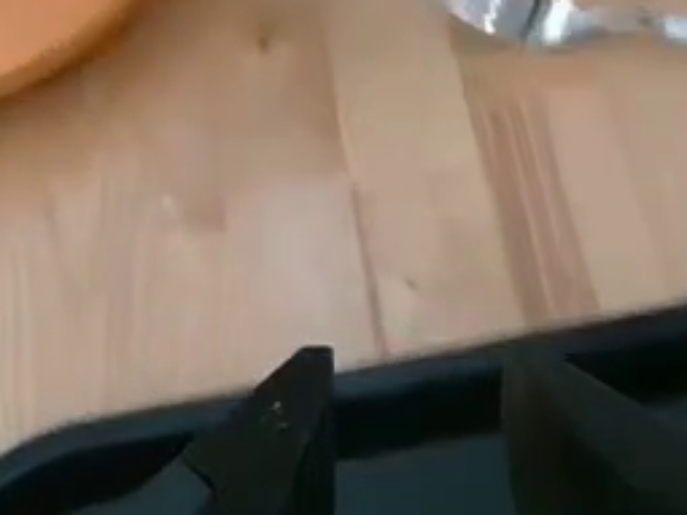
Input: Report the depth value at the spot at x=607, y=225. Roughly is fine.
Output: It's roughly 29 centimeters from the lens.
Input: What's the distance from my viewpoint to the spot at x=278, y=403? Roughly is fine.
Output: The camera is 9 centimeters from the spot at x=278, y=403.
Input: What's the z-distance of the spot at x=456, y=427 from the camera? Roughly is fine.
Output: Roughly 26 centimeters.
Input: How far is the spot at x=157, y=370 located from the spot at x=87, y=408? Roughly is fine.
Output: Close to 3 centimeters.
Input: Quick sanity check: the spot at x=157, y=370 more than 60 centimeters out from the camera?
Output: no
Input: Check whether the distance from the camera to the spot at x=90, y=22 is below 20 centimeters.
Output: no
